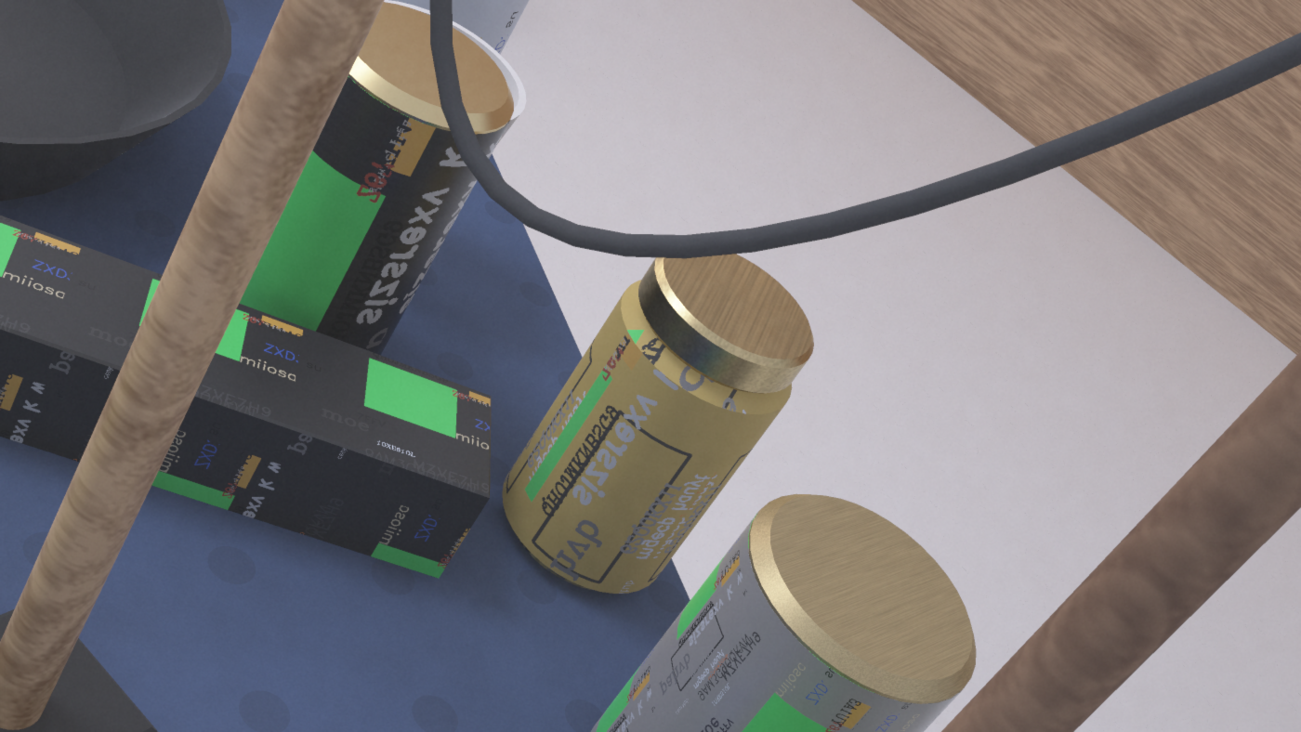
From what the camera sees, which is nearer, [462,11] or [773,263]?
[462,11]

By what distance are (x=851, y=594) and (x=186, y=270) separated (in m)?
0.209

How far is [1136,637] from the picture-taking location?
0.246 meters

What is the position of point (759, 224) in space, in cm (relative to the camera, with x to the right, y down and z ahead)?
(14.9, -19.4, 230.9)

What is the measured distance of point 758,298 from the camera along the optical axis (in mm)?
549

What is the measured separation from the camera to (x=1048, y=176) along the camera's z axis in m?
3.026

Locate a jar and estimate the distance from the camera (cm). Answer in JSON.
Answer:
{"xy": [656, 420], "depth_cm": 53.2}

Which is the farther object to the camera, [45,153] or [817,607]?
[45,153]

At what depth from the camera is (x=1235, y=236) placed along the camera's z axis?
9.767 feet

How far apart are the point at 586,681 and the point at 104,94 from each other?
11.73 inches

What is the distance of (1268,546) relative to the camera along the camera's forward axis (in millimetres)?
2352

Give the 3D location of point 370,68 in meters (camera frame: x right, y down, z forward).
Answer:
(-0.086, -0.091, 0.517)

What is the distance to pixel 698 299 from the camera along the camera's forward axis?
1.734 feet

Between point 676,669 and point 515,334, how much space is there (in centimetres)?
23.0

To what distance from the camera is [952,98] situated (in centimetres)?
308.2

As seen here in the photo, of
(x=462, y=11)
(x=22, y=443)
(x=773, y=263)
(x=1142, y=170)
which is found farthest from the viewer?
(x=1142, y=170)

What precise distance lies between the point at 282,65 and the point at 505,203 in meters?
0.051

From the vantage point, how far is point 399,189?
53.4 centimetres
